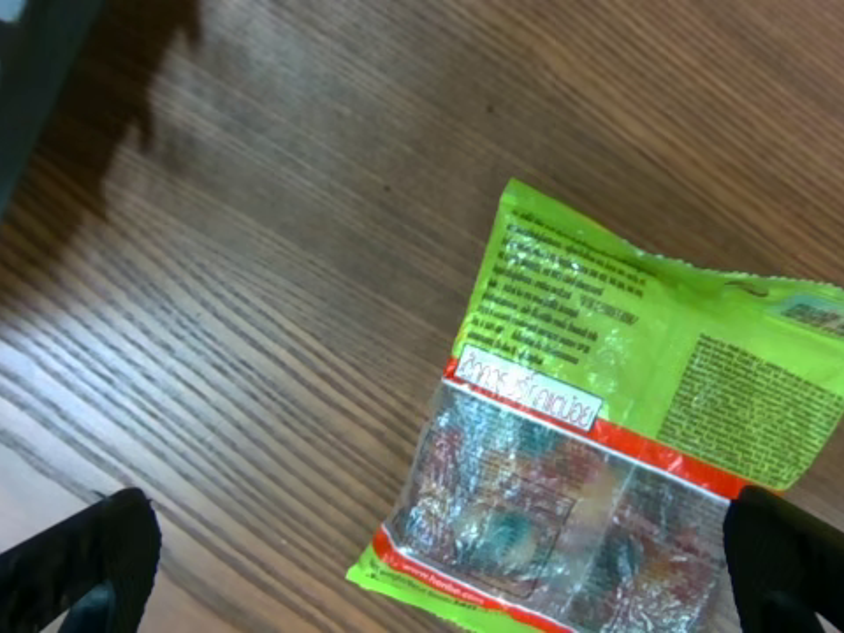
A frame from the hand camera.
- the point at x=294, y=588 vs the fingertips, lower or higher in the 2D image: Lower
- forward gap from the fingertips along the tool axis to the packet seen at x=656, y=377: 89 millimeters
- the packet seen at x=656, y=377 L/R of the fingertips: Right
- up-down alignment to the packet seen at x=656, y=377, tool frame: Down by 28 millimeters
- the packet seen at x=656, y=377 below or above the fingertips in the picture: Above
